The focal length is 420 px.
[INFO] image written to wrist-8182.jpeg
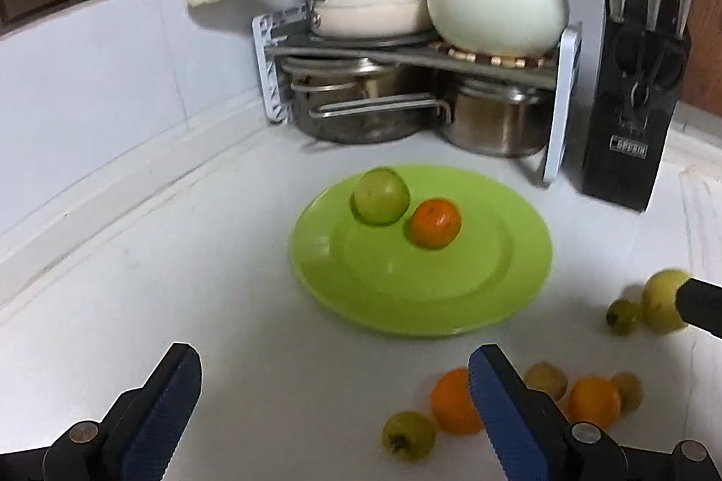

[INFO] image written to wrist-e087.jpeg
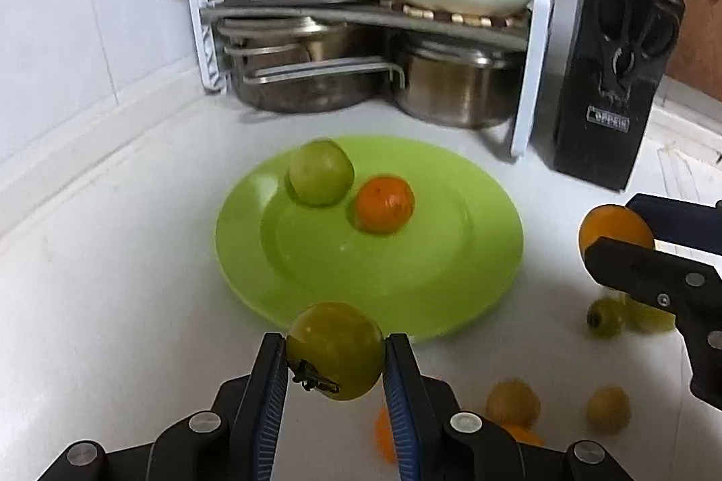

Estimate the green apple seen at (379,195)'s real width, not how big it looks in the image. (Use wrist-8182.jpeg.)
About 5.3 centimetres
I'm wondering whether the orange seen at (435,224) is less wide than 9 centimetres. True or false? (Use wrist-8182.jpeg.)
True
